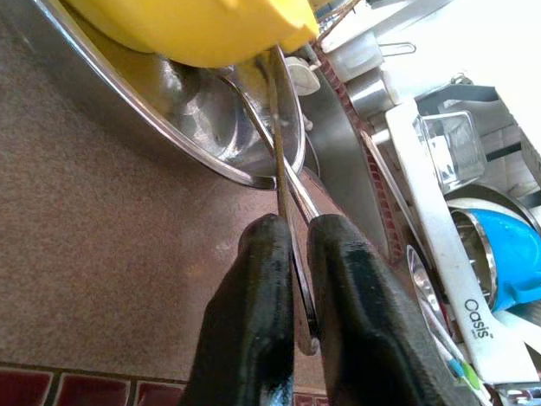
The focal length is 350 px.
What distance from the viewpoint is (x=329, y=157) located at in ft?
2.06

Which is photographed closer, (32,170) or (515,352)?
(32,170)

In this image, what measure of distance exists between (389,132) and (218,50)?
0.58 meters

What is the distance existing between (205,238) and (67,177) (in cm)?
5.6

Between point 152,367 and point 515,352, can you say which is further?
point 515,352

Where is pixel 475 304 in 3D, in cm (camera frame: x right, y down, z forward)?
(25.6, 12.6, 42.9)

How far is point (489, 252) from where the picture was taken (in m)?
0.43

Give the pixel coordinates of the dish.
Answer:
(167, 107)

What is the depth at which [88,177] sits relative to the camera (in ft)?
0.32

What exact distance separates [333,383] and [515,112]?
0.61 metres

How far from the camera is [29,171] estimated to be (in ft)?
0.28

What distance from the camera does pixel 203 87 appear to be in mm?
158

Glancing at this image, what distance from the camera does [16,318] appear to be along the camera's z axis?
0.07 metres

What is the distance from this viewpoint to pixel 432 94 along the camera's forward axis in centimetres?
63.1

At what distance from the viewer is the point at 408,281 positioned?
36.1cm

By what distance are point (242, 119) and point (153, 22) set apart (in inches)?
2.81

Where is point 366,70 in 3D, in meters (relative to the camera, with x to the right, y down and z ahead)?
(0.163, -0.224, 0.584)

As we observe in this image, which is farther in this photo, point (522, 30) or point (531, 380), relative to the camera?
point (522, 30)
